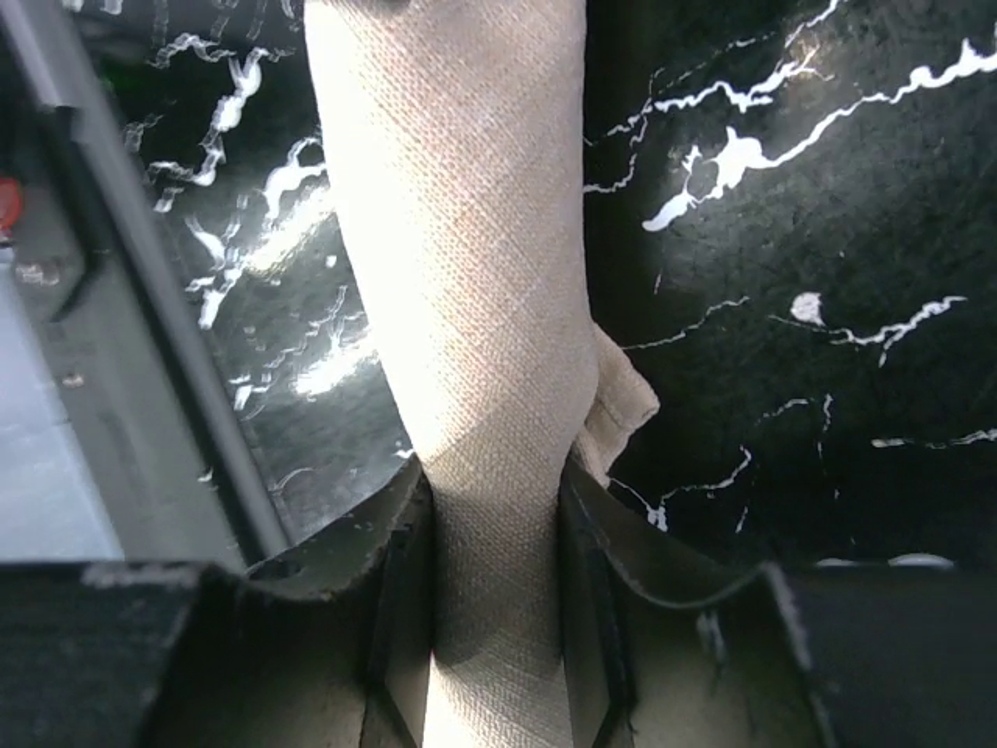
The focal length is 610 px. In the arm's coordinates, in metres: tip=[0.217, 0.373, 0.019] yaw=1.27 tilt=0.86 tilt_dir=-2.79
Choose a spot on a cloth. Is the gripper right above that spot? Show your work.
Cloth: at (452, 97)
Going straight down, the gripper lands at: (524, 447)
Gap right in the picture ≈ 0.014 m (measured parallel to the ground, though from here the point appears left of the landing spot)
Gap up in the picture ≈ 0.076 m
Picture right, in the arm's axes = (cos(yaw), sin(yaw)) = (cos(1.27), sin(1.27)) = (0.296, 0.955)
Picture up, in the arm's axes = (-sin(yaw), cos(yaw)) = (-0.955, 0.296)
Move = gap right * picture right + gap up * picture up = 0.014 * (0.296, 0.955) + 0.076 * (-0.955, 0.296) = (-0.068, 0.036) m
New position = tip + move = (0.217, 0.373) + (-0.068, 0.036) = (0.149, 0.409) m
Length of the move = sqrt((-0.068)^2 + 0.036^2) = 0.077 m
Lined up (within 0.02 m)? 0.077 >= 0.02, so no
